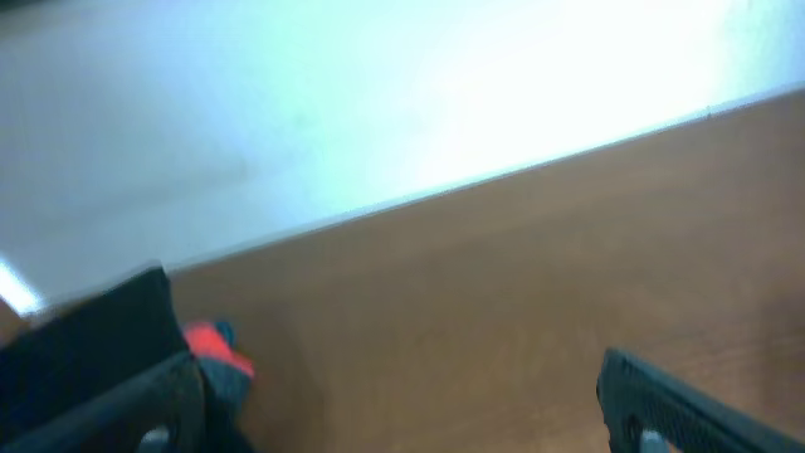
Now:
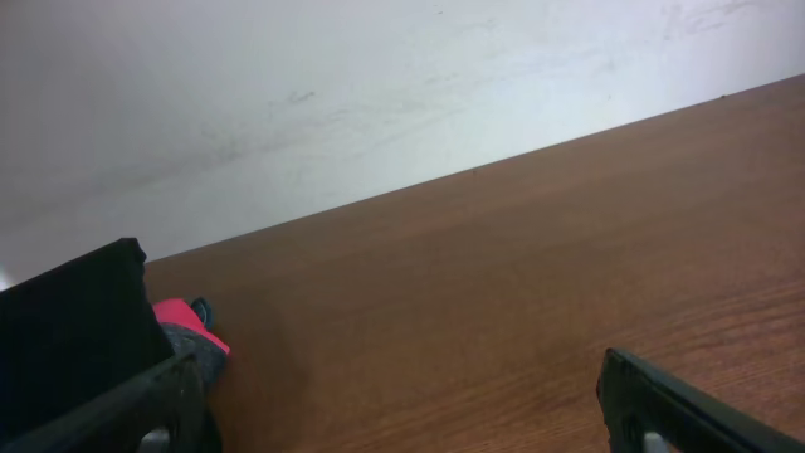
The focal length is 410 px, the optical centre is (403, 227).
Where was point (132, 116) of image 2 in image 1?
[148, 138]
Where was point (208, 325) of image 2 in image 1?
[232, 346]
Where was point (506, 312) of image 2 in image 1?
[501, 342]
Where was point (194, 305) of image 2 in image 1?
[219, 327]
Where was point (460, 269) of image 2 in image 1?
[461, 295]
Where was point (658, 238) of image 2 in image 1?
[639, 271]
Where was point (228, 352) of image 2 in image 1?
[252, 376]
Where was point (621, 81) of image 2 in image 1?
[616, 100]
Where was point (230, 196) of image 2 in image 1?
[242, 211]
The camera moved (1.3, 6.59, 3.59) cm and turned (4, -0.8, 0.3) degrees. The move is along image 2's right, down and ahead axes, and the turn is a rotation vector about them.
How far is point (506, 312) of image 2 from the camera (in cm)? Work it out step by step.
Same point in image 1: (501, 342)
Lens distortion: small
Without the rotation = (501, 342) rotated by (-4, 0.8, -0.3) degrees = (510, 373)
Parallax in y = 373 - 312 = 61 px
Pixels from centre = 373 - 227 = 146 px
Depth = (focal length * move down - pixels from centre * move ahead) / parallax = (410 * 6.59 - 146 * 3.59) / 61 = (2701.9 - 524.14) / 61 = 2177.76 / 61 = 35.7 cm
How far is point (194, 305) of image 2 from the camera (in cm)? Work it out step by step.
Same point in image 1: (219, 327)
Lens distortion: small
Without the rotation = (219, 327) rotated by (-4, 0.8, -0.3) degrees = (223, 358)
Parallax in y = 358 - 305 = 53 px
Pixels from centre = 358 - 227 = 131 px
Depth = (focal length * move down - pixels from centre * move ahead) / parallax = (410 * 6.59 - 131 * 3.59) / 53 = (2701.9 - 470.29) / 53 = 2231.61 / 53 = 42.1 cm
